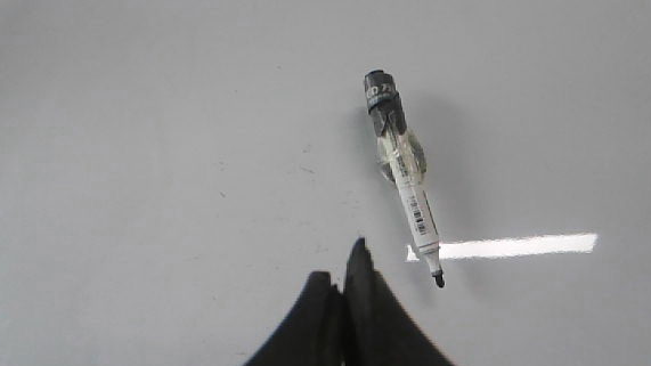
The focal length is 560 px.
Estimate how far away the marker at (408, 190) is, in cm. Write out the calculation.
Real size: about 11.8 cm
Endpoints: (381, 71), (425, 260)
Apparent size = sqrt((425 - 381)^2 + (260 - 71)^2) = 194 px
Distance from the camera = focal length * real size / apparent size = 560 * 11.8 / 194 = 34.1 cm
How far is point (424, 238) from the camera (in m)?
0.33
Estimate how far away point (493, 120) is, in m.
0.37
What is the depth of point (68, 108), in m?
0.38
